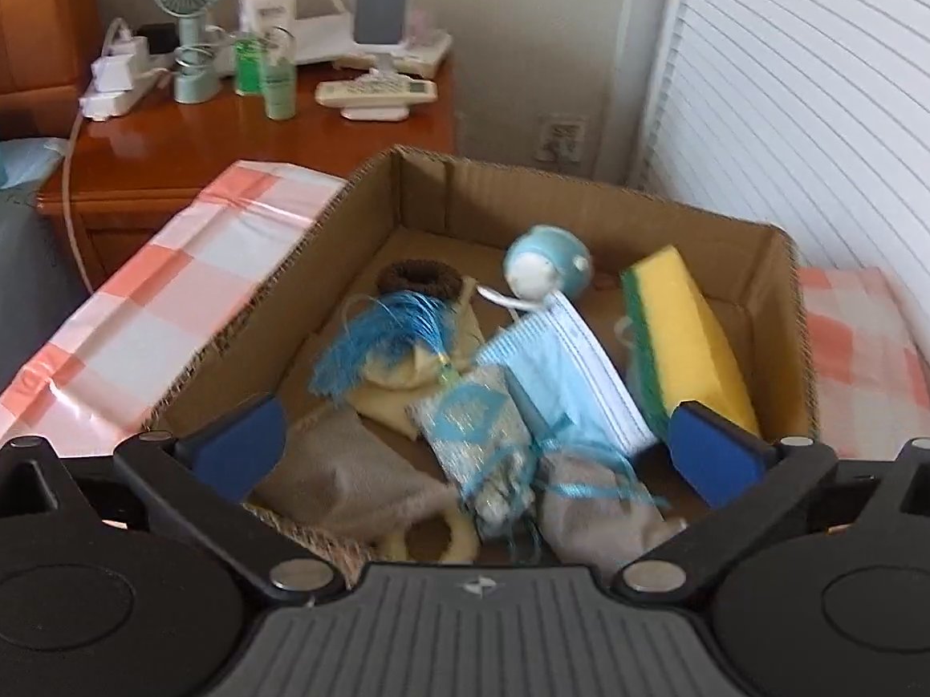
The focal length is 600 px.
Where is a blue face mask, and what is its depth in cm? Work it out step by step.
Pixel: (569, 392)
Edge pixels: (527, 424), (610, 363)
Size in pixels = √((610 - 527)² + (424 - 363)²) = 103 px
Real size ≈ 4.5 cm
Distance = focal length · real size / size in pixels = 600 · 4.5 / 103 = 26.2 cm
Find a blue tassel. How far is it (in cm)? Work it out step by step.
Pixel: (386, 330)
Edge pixels: (318, 361), (452, 319)
Size in pixels = √((452 - 318)² + (361 - 319)²) = 140 px
Real size ≈ 7.0 cm
Distance = focal length · real size / size in pixels = 600 · 7.0 / 140 = 30.0 cm
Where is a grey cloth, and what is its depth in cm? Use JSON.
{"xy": [604, 533], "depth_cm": 20.4}
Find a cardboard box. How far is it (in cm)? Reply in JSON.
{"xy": [408, 204], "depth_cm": 39.0}
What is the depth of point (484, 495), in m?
0.23
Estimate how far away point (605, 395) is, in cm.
24.4
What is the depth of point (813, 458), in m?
0.09
